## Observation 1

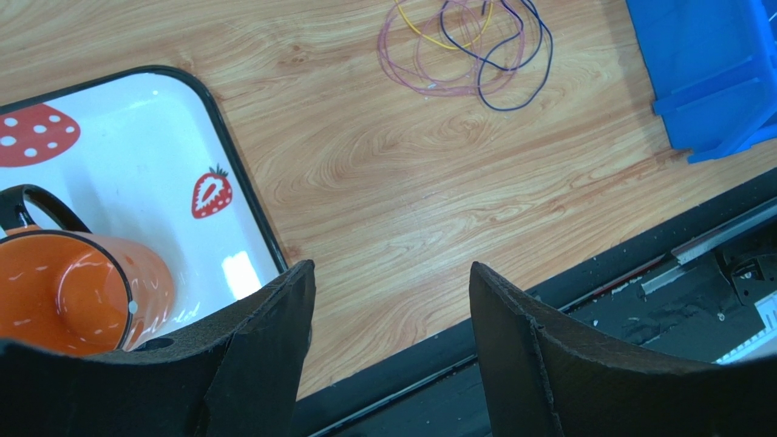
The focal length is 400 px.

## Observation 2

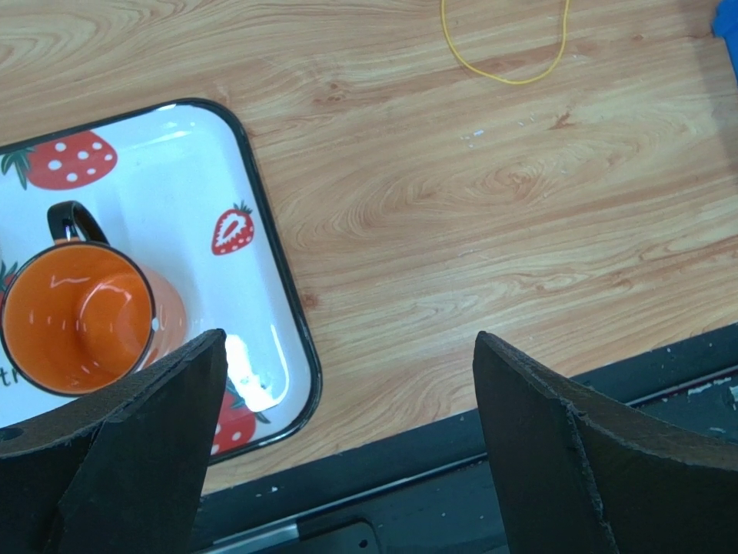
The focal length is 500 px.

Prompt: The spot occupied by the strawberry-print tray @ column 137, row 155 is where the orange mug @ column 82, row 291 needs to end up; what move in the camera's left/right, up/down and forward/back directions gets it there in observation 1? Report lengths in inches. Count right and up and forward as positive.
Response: [1.1, 4.1, 0.8]

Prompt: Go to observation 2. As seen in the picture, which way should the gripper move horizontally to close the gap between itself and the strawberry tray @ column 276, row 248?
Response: left

